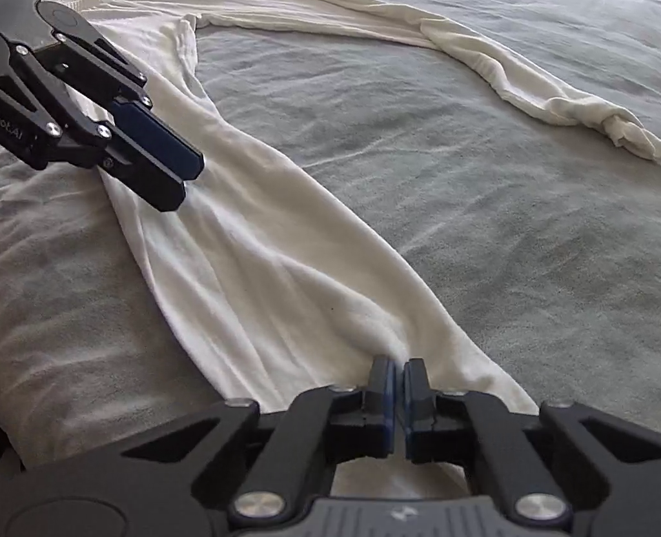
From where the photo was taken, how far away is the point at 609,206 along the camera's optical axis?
0.765 feet

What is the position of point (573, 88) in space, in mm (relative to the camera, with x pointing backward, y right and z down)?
(-318, 184, -139)

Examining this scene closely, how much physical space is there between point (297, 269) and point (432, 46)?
0.957ft

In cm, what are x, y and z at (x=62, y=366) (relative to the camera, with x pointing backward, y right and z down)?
(-17.8, -11.4, 4.1)

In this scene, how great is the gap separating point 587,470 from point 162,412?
14.7cm

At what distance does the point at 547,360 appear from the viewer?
17.2 cm

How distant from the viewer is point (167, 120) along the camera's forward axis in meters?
0.302

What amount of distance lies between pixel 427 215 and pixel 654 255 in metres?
0.123

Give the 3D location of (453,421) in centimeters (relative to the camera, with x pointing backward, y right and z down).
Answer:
(-9.7, 2.6, 3.3)

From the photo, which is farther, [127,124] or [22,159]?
[127,124]

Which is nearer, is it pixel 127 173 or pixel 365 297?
pixel 365 297

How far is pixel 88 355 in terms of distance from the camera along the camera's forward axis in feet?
0.597

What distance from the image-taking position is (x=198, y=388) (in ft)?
0.565

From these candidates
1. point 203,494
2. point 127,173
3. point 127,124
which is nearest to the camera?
point 203,494

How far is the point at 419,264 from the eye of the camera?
0.685 feet

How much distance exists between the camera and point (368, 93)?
319 mm

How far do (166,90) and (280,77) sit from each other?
0.087 meters

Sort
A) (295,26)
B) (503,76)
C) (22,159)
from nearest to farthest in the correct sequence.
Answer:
1. (22,159)
2. (503,76)
3. (295,26)

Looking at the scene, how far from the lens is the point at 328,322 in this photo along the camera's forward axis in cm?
17.4

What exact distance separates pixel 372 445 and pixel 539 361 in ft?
0.338

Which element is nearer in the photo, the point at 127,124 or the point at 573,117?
the point at 127,124

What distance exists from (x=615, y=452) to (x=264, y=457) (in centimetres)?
5.9

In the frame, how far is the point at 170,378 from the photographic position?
6.91 inches
